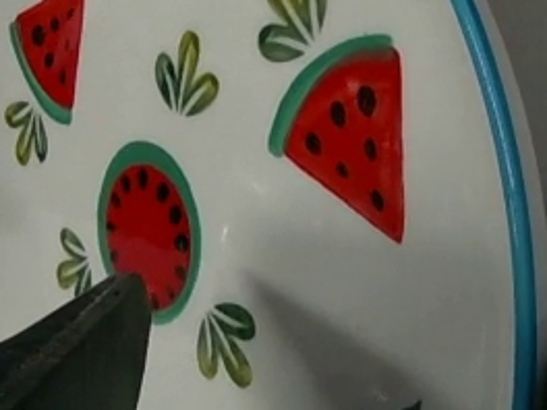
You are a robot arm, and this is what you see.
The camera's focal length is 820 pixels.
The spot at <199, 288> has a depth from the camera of 18 cm.
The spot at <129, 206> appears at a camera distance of 19 cm.
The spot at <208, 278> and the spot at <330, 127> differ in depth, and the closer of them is the spot at <330, 127>.
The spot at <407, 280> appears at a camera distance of 14 cm.
